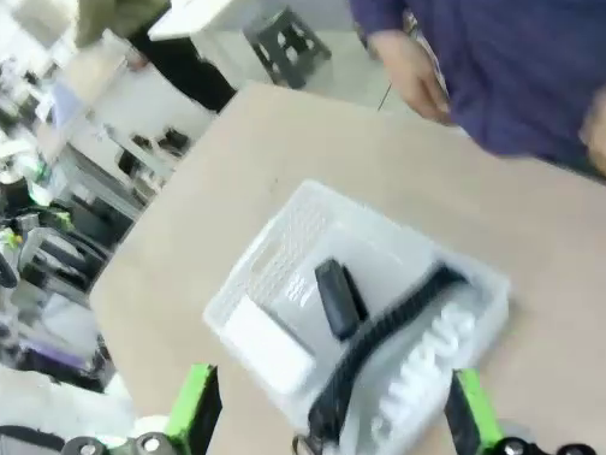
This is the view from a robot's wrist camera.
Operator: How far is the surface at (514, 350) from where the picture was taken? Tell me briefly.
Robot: About 353 mm from the camera.
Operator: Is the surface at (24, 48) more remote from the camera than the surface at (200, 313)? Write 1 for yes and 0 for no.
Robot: 1
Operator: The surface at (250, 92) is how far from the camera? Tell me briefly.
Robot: Maybe 872 mm.
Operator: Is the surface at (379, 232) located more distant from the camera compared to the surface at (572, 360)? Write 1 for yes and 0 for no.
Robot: 1
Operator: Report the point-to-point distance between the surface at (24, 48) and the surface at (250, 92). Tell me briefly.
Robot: approx 5291 mm
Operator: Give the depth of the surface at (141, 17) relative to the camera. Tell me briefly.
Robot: I'd say 1753 mm.
